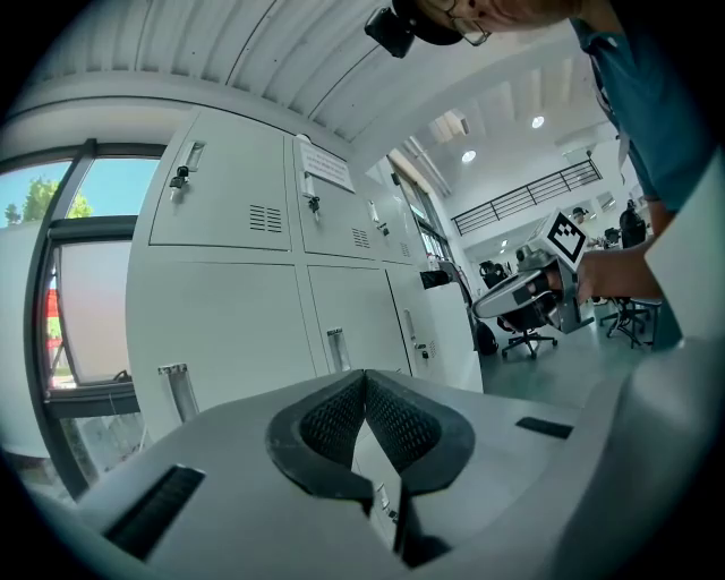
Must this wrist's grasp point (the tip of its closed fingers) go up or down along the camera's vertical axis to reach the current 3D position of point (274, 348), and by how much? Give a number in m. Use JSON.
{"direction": "down", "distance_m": 0.053}

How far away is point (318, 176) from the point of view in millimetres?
477

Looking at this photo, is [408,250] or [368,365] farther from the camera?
[408,250]

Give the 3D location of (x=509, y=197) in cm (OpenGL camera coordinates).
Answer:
(447.8, 277.2, -393.4)

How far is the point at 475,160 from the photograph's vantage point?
4.106 metres

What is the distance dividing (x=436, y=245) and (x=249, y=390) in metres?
4.369

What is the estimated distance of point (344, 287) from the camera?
0.436 m

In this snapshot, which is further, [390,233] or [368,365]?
[390,233]

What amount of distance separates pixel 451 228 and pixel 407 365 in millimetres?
5481

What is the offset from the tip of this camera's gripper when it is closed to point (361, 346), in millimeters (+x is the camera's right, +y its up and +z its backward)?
(-11, -94, -310)

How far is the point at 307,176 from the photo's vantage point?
17.46 inches

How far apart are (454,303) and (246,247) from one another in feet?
3.315

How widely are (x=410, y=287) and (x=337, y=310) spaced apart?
0.401 meters

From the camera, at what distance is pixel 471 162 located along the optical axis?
165.37 inches

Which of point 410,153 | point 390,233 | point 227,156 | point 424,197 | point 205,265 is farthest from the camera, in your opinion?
point 424,197

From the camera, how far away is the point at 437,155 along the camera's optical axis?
4155mm

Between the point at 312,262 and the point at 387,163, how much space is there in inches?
115.68

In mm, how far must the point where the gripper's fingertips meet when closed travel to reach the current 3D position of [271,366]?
237

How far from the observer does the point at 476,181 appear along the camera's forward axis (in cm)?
439.6

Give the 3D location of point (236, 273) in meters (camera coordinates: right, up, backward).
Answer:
(-0.220, 0.025, -0.258)

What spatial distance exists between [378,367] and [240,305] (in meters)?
0.365

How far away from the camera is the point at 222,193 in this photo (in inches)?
10.28

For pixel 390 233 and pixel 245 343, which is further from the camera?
pixel 390 233

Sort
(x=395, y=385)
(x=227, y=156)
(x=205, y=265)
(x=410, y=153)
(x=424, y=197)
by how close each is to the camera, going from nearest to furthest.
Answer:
(x=395, y=385), (x=205, y=265), (x=227, y=156), (x=410, y=153), (x=424, y=197)

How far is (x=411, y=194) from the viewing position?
12.884ft

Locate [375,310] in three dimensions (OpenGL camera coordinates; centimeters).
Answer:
(3.7, -6.8, -49.5)

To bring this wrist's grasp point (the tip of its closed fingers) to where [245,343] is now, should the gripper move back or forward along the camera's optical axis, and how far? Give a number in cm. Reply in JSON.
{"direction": "forward", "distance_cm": 13.0}
